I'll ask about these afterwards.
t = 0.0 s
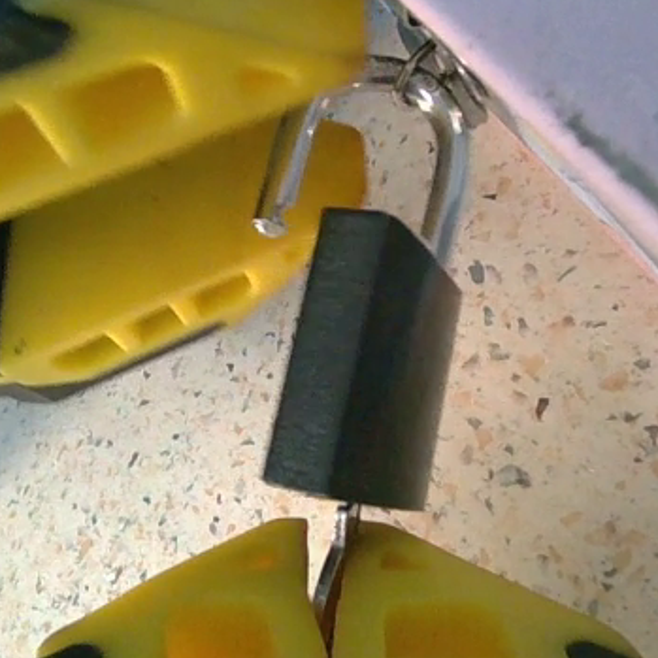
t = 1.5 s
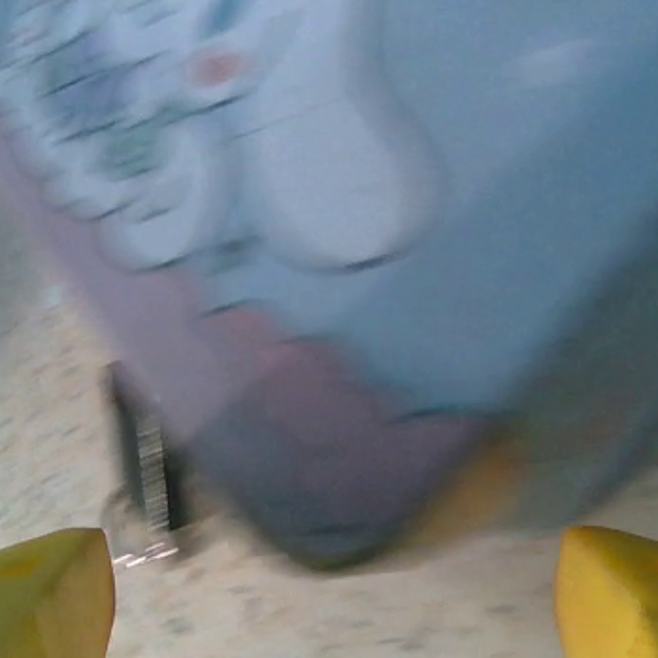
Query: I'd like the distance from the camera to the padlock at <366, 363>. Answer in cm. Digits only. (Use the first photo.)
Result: 7.4
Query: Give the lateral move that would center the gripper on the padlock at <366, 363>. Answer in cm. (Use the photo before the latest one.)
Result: right by 0.3
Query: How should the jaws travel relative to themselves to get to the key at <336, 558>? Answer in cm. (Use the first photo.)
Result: right by 0.0, up by 1.0 and back by 0.9
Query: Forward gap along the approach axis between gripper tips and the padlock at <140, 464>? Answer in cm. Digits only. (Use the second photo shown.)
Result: 8.1
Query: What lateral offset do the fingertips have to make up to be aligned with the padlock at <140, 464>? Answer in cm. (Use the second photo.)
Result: left by 4.8
